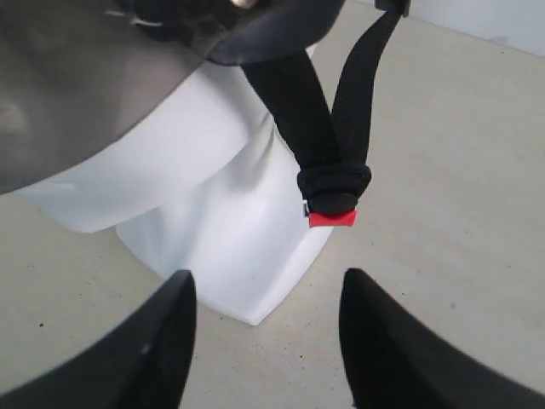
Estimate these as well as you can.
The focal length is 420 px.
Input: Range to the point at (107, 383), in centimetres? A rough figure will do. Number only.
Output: 7
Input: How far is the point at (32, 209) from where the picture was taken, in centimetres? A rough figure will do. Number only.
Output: 43
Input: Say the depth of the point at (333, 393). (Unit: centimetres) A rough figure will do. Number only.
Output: 31
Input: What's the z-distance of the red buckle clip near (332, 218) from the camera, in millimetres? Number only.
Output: 198
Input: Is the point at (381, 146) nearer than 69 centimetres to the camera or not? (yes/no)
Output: Yes.
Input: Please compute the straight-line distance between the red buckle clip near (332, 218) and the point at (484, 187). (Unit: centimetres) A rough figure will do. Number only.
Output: 28
